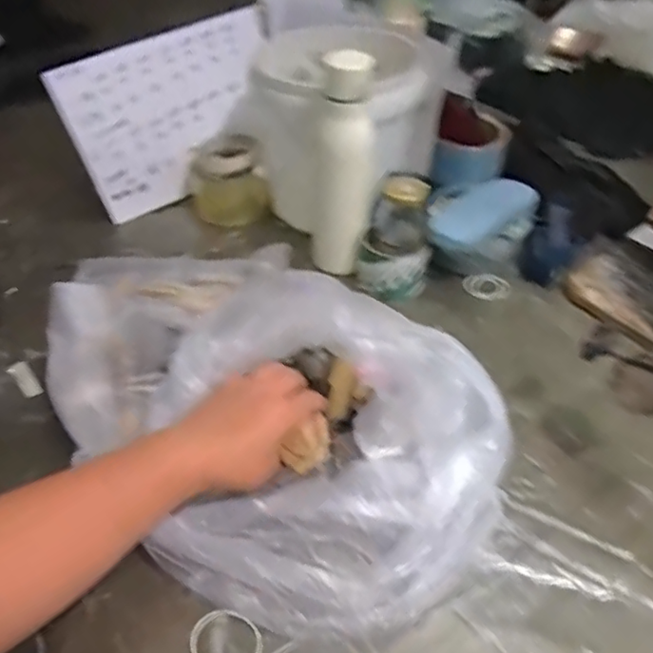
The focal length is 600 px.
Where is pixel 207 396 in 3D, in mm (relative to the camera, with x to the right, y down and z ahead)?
(-101, 61, 508)

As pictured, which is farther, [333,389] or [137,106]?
[137,106]

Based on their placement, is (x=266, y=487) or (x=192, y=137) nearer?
(x=266, y=487)

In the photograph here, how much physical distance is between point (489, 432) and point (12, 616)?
0.357 metres

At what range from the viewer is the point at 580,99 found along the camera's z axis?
117.2 centimetres

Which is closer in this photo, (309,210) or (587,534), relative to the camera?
(587,534)

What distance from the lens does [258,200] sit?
0.853m

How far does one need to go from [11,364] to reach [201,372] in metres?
0.253

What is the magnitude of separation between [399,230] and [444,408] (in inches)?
12.15

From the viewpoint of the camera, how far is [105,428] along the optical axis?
0.506 m

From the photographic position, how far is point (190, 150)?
2.784 ft

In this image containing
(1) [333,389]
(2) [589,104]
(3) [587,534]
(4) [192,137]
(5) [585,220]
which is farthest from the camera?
(2) [589,104]

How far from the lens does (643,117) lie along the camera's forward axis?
116.2 cm

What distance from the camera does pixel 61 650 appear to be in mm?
412

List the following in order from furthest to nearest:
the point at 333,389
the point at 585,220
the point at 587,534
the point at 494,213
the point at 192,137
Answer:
the point at 192,137 → the point at 585,220 → the point at 494,213 → the point at 333,389 → the point at 587,534

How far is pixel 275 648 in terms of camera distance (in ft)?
1.363

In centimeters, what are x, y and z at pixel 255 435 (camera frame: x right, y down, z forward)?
(-5.5, 8.5, 46.0)

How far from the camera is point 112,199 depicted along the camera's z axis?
827 millimetres

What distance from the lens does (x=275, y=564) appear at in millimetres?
440

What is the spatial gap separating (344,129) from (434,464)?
0.370 meters

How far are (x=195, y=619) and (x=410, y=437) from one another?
22.1 cm

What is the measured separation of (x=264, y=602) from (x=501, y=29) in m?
1.021

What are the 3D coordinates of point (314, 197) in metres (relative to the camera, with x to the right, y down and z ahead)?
(-0.015, -0.151, 0.735)
